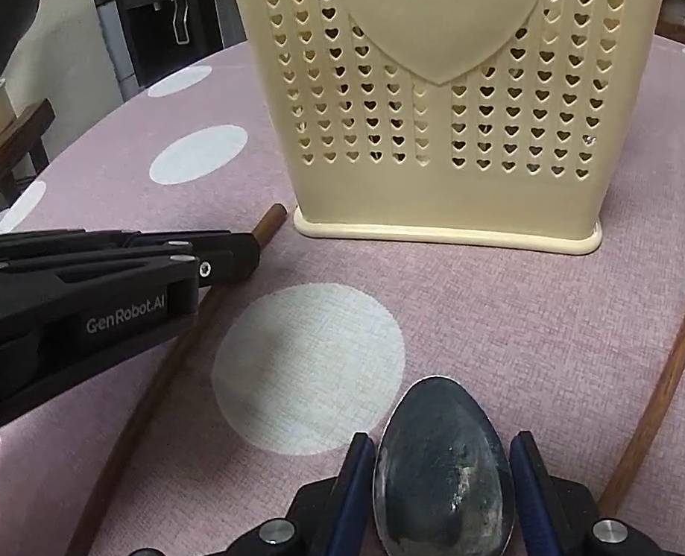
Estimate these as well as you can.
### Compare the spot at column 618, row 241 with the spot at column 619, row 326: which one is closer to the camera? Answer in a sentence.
Of the spot at column 618, row 241 and the spot at column 619, row 326, the lower depth value goes to the spot at column 619, row 326.

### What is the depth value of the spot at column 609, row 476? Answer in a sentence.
The picture puts the spot at column 609, row 476 at a depth of 0.106 m.

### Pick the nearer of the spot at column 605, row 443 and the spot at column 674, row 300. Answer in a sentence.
Between the spot at column 605, row 443 and the spot at column 674, row 300, the one more in the foreground is the spot at column 605, row 443.

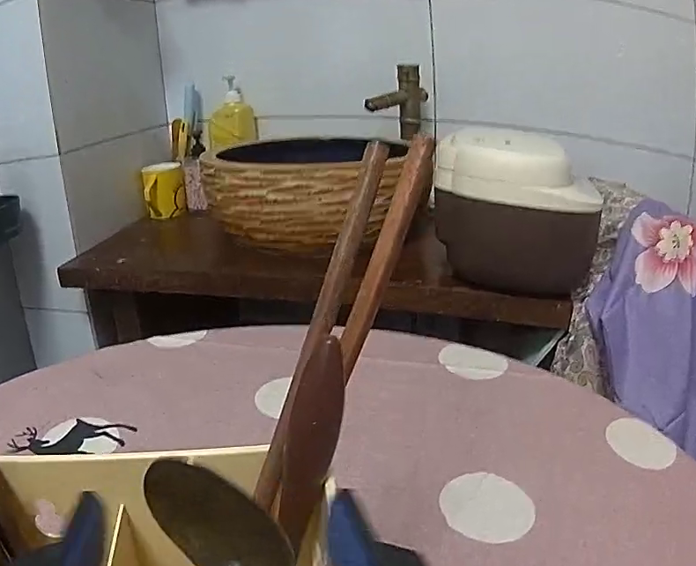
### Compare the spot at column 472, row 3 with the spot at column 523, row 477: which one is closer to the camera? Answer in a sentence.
Of the spot at column 472, row 3 and the spot at column 523, row 477, the lower depth value goes to the spot at column 523, row 477.

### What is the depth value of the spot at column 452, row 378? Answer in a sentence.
The picture puts the spot at column 452, row 378 at a depth of 0.504 m.

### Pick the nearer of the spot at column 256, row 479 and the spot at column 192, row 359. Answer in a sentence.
Between the spot at column 256, row 479 and the spot at column 192, row 359, the one more in the foreground is the spot at column 256, row 479.

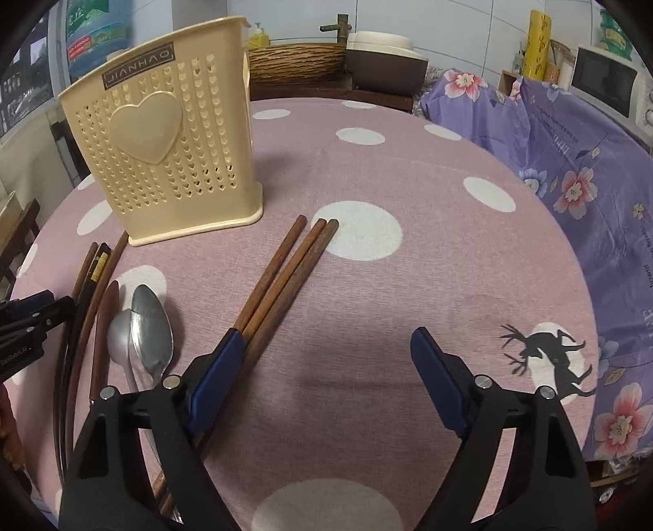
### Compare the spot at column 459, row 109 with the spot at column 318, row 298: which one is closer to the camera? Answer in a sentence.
Of the spot at column 459, row 109 and the spot at column 318, row 298, the lower depth value goes to the spot at column 318, row 298.

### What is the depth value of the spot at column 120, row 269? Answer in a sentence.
The picture puts the spot at column 120, row 269 at a depth of 0.162 m.

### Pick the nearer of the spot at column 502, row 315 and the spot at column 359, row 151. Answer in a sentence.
Between the spot at column 502, row 315 and the spot at column 359, row 151, the one more in the foreground is the spot at column 502, row 315.

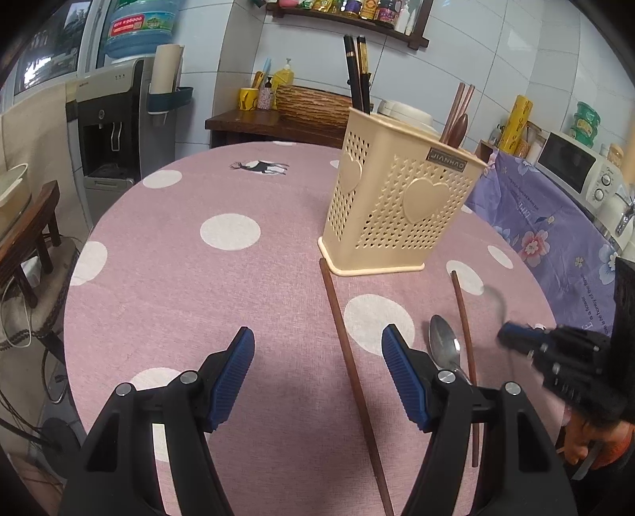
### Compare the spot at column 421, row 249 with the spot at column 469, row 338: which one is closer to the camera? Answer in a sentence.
Of the spot at column 421, row 249 and the spot at column 469, row 338, the lower depth value goes to the spot at column 469, row 338.

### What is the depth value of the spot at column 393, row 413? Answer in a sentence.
The picture puts the spot at column 393, row 413 at a depth of 0.154 m.

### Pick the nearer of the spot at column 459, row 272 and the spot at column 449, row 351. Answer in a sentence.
Between the spot at column 459, row 272 and the spot at column 449, row 351, the one more in the foreground is the spot at column 449, row 351.

